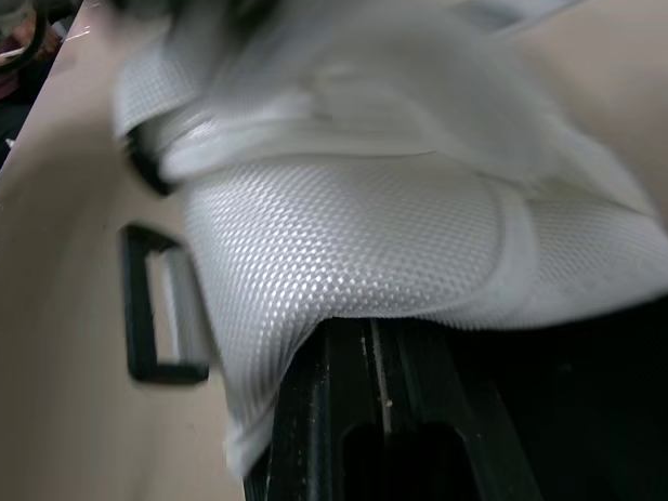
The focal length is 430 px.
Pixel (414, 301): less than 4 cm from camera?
no
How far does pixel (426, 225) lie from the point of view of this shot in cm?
6.9 cm
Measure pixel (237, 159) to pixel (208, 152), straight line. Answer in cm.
0.9 cm
